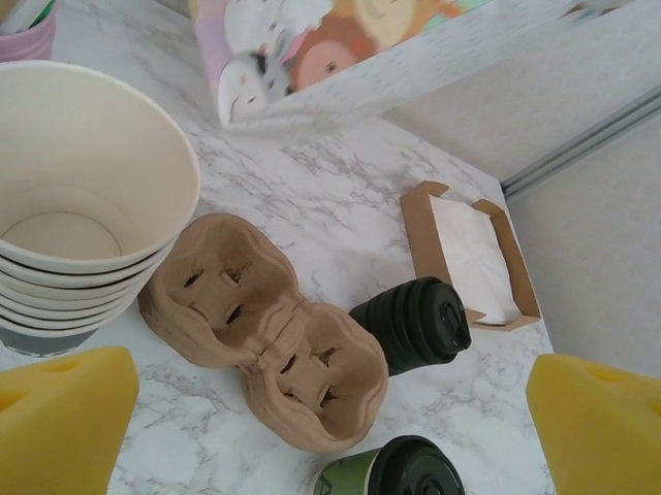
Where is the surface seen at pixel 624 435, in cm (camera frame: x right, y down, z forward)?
(4.8, 3.1, 6.5)

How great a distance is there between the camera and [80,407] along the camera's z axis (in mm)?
76

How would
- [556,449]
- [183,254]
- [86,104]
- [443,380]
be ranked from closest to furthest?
[556,449]
[86,104]
[183,254]
[443,380]

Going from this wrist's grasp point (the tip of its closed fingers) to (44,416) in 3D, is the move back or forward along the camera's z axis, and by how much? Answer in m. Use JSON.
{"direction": "back", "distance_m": 0.028}

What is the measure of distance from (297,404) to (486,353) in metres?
0.400

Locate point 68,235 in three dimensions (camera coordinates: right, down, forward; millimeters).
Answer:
(-145, -6, 223)

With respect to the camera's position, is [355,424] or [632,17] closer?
[355,424]

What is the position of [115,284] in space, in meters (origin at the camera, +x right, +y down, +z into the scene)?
(-0.089, 0.016, 0.167)

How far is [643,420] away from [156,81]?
20.33 inches

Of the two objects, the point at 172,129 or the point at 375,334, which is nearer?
the point at 172,129

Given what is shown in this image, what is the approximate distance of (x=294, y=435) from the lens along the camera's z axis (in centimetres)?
30.1

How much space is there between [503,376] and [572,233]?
1.277 feet

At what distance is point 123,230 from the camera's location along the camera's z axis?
22.9 centimetres

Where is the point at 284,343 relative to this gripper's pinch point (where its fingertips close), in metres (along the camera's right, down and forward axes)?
(-0.035, 0.046, 0.218)

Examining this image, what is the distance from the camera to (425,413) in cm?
48.0

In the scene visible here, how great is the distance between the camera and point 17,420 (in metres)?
0.062

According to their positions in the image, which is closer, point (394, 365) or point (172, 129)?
point (172, 129)

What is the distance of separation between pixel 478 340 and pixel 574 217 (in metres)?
0.409

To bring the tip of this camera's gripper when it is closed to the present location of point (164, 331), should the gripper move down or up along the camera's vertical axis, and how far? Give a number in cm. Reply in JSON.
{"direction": "down", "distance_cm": 3.2}

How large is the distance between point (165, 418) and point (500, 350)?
501mm

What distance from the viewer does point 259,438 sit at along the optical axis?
0.355m

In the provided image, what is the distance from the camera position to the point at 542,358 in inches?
3.52

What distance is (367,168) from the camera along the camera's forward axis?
628 millimetres

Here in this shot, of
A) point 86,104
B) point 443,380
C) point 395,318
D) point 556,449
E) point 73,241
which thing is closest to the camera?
point 556,449

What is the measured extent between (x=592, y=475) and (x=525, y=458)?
0.583m

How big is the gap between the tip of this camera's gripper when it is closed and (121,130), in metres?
0.146

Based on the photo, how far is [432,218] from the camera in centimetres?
57.5
